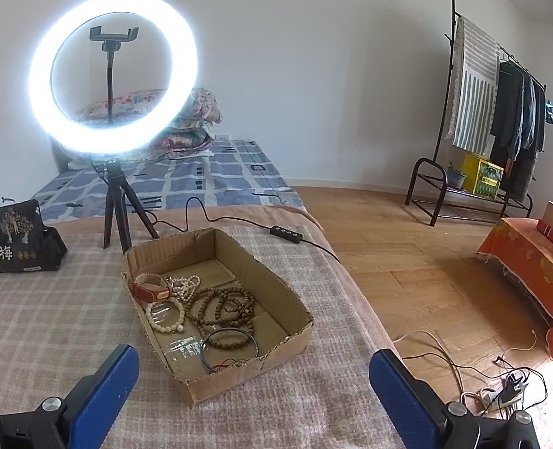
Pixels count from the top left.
[request] Please tell me the depth of the surface at column 97, row 377 as seen from the camera. In cm, please.
[reply] 7 cm
[request] Guess how far the surface at column 440, row 203 is from the lens. In cm, please.
[reply] 155 cm
[request] From the viewpoint of this shot, is the surface at column 435, row 169 under 350 cm away?
[reply] yes
[request] Where along the depth axis is the surface at column 449, row 278, counting from the camera in cm?
[reply] 111 cm
[request] What distance separates the surface at column 294, row 137 from the camera in cm?
[reply] 176 cm
